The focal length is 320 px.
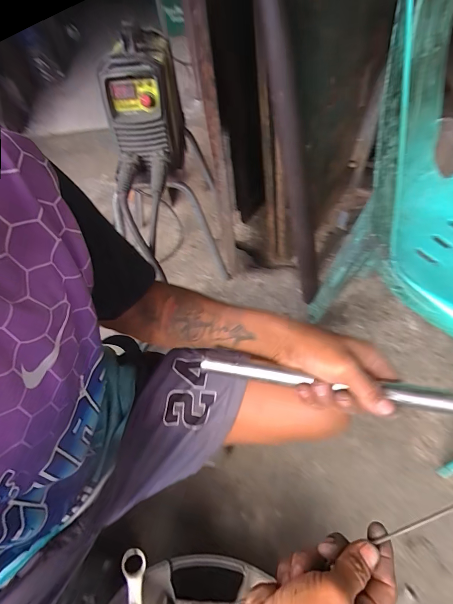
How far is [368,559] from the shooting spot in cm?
26.2

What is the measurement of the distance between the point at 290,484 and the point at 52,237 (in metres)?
0.636

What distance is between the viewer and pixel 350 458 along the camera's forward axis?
64.7cm

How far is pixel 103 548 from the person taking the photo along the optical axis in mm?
583

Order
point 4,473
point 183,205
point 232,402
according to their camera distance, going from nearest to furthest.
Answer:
point 4,473 → point 232,402 → point 183,205

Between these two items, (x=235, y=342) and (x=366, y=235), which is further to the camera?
(x=366, y=235)

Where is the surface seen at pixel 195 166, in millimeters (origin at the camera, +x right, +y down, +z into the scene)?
(-123, -534, 1274)

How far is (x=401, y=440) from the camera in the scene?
2.215 ft

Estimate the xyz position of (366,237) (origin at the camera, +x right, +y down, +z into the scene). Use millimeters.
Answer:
(256, -118, 590)

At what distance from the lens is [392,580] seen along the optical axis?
10.10 inches

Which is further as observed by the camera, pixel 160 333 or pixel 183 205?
pixel 183 205

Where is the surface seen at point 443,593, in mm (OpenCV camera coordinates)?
(354, 477, 527)

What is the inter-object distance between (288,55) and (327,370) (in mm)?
526

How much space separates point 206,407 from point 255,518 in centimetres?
33.0

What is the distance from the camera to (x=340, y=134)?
949 mm

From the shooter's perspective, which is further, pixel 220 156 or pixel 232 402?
pixel 220 156

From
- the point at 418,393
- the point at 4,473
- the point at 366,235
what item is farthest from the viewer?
the point at 366,235

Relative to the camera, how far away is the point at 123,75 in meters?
0.595

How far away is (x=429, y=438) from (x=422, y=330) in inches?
10.24

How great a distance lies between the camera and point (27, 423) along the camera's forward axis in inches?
8.56

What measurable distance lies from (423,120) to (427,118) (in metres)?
0.015

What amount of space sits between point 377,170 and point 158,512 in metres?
0.687

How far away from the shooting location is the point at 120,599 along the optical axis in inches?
18.15
